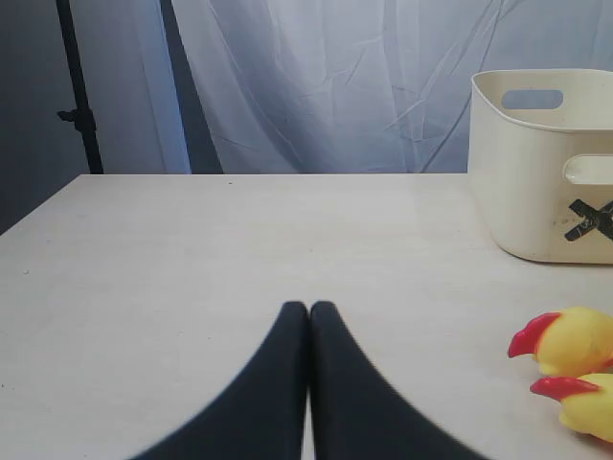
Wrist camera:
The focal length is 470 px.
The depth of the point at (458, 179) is 0.66 m.
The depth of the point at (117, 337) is 0.41 m.
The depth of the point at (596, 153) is 0.40 m.
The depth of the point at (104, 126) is 1.06 m.
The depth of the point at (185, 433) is 0.06 m.
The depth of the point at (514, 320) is 0.41 m.
